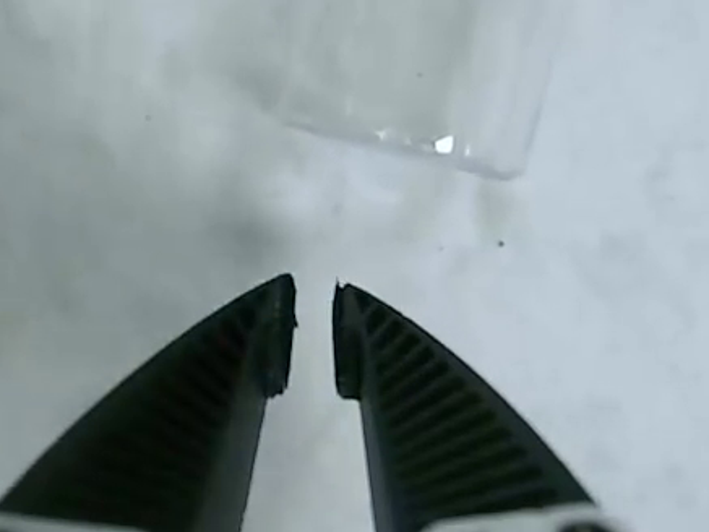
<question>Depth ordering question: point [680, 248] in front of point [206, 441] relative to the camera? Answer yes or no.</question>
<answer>No</answer>
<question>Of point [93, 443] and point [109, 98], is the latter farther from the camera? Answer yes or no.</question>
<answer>Yes</answer>
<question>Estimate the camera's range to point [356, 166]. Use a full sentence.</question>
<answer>In this image, the depth of point [356, 166] is roughly 14.8 cm.</answer>
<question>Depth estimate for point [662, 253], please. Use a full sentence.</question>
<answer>Along the camera's viewing axis, point [662, 253] is 15.4 cm out.</answer>
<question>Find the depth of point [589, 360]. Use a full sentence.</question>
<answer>In camera coordinates, point [589, 360] has a depth of 15.7 cm.</answer>
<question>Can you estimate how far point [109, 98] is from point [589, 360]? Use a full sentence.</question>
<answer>The distance of point [589, 360] from point [109, 98] is about 11.3 cm.</answer>
